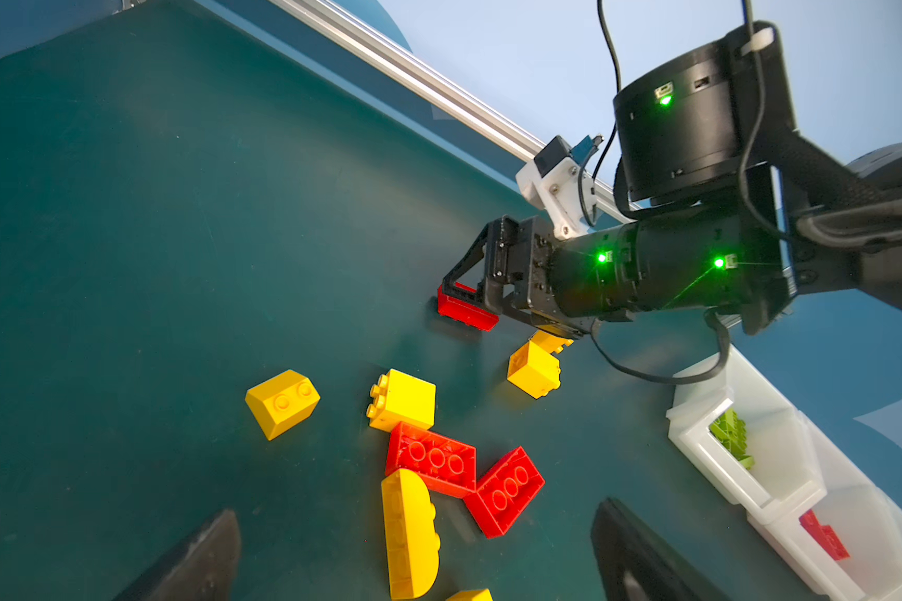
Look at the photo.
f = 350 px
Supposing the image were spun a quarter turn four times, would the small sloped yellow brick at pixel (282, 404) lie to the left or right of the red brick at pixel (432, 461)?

left

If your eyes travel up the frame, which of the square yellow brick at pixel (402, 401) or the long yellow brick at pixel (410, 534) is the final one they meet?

the square yellow brick

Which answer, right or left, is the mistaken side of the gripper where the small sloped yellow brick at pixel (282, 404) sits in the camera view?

right

